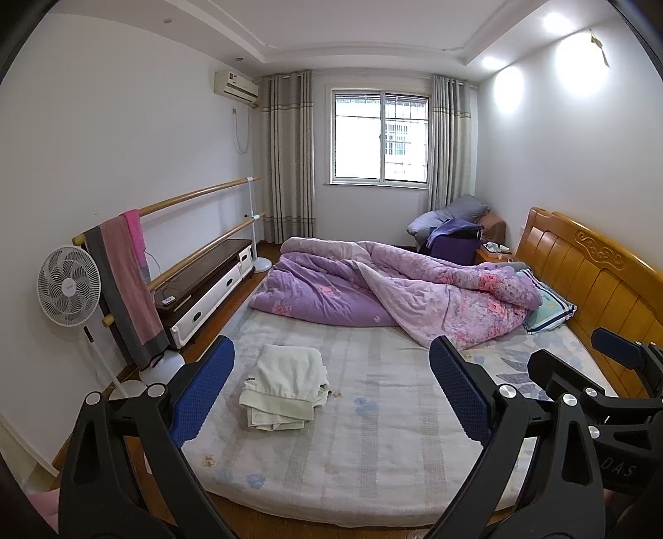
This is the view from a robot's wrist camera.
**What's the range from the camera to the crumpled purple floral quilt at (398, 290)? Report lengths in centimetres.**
Looks like 128.7 centimetres.

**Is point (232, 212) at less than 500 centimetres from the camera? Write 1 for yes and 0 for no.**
1

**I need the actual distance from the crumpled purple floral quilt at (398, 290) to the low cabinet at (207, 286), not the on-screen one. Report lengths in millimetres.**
I get 1586 millimetres.

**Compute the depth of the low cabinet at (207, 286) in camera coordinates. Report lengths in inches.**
Somewhere near 78.4 inches.

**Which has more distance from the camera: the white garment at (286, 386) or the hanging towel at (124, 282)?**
My answer is the hanging towel.

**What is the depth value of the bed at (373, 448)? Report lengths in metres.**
About 0.651 metres.

